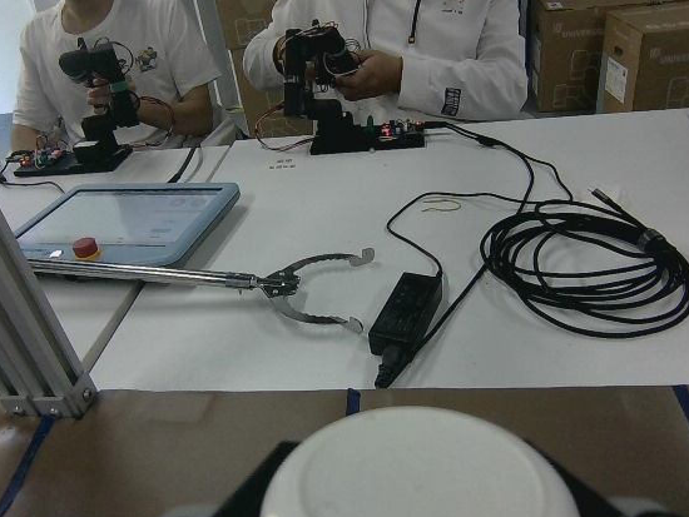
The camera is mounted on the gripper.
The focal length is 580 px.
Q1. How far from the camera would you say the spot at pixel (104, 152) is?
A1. The camera sees the spot at pixel (104, 152) at a depth of 106.7 centimetres.

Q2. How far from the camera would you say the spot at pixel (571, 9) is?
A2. The camera sees the spot at pixel (571, 9) at a depth of 256.8 centimetres.

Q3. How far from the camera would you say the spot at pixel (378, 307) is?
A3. The camera sees the spot at pixel (378, 307) at a depth of 64.9 centimetres.

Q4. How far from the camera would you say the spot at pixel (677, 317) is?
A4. The camera sees the spot at pixel (677, 317) at a depth of 57.5 centimetres.

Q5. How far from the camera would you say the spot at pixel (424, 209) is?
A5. The camera sees the spot at pixel (424, 209) at a depth of 81.2 centimetres.

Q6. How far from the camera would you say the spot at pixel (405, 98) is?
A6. The camera sees the spot at pixel (405, 98) at a depth of 117.4 centimetres.

